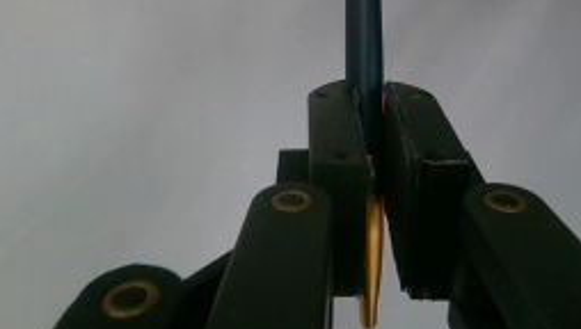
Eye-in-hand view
Question: please estimate depth for the spot at pixel (216,241)
Answer in cm.
Answer: 17.4

Question: From the camera, how far is the spot at pixel (360,42)? Answer in cm.
Answer: 9.2

Question: I want to know how far the spot at pixel (60,94) is from the camera. Answer in cm.
Answer: 17.3

Question: Check whether the distance from the camera to the spot at pixel (364,78) exceeds 20 cm.
Answer: no

Question: If I'm looking through this camera, how far away is the spot at pixel (348,183)? Answer in cm.
Answer: 7.5

